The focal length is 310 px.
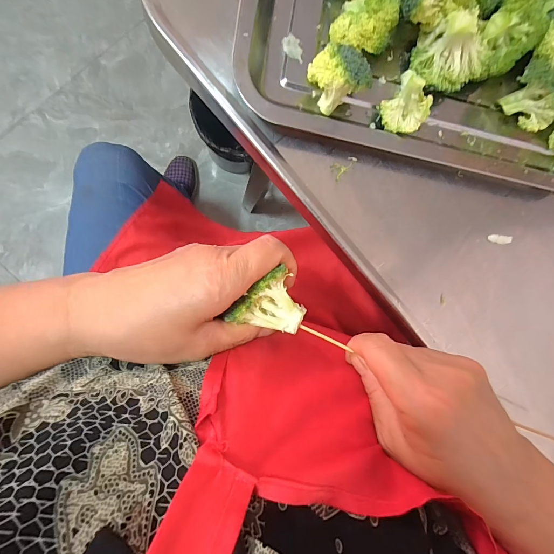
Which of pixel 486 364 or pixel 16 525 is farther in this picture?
pixel 486 364

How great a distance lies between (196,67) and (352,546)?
297 mm

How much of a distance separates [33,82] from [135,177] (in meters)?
0.69

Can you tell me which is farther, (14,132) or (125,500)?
(14,132)

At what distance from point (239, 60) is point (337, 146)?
0.09 metres

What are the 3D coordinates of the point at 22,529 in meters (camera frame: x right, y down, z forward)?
(-0.090, 0.089, 0.111)

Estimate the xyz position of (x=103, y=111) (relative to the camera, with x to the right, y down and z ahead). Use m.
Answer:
(-0.487, -0.465, 0.880)

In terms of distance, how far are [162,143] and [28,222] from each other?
1.414 feet

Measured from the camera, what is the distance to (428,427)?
0.516 feet

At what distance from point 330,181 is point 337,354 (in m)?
0.13

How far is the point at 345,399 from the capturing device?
19.3cm

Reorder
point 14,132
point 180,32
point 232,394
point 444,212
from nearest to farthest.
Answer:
point 232,394 < point 180,32 < point 444,212 < point 14,132

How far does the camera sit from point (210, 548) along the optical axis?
113 millimetres

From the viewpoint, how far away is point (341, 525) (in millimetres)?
146

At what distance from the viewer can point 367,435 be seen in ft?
0.61

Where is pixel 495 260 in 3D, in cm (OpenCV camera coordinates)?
(18.6, -1.4, 26.7)

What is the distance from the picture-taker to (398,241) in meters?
0.26

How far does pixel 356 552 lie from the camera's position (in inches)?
5.52

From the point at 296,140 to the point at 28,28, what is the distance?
1.06 m

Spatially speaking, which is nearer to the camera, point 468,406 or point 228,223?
point 468,406

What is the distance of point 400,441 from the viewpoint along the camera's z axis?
178 mm

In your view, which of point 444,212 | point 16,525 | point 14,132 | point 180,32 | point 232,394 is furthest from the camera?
point 14,132

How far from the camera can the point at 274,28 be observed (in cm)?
22.6
